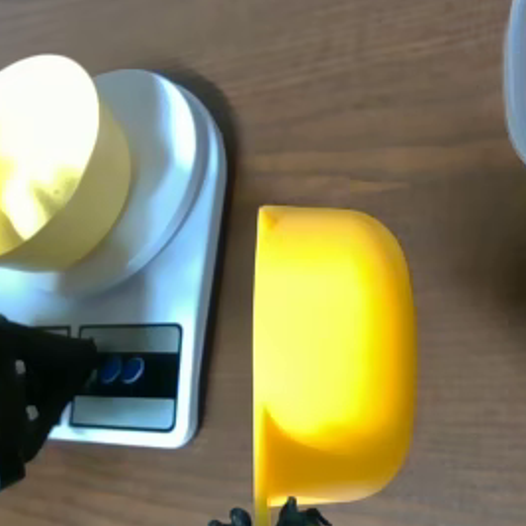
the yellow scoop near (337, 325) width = 1.0 in
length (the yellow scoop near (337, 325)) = 1.9 in
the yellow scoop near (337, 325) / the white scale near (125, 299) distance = 10.3 in
